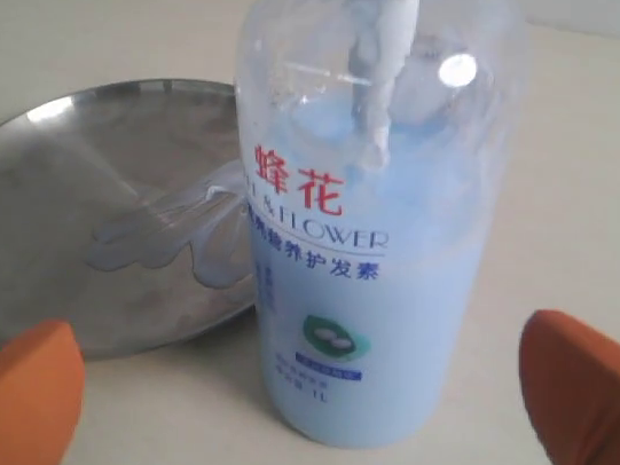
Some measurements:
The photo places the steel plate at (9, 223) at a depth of 0.357 metres.
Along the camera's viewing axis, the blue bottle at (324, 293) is 0.189 metres out.
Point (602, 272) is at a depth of 0.340 metres.
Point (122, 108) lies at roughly 0.448 metres from the camera.
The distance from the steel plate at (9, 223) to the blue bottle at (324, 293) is 0.259 metres.
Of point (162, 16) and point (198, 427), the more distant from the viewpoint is point (162, 16).
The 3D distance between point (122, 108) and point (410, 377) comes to 0.403 metres.
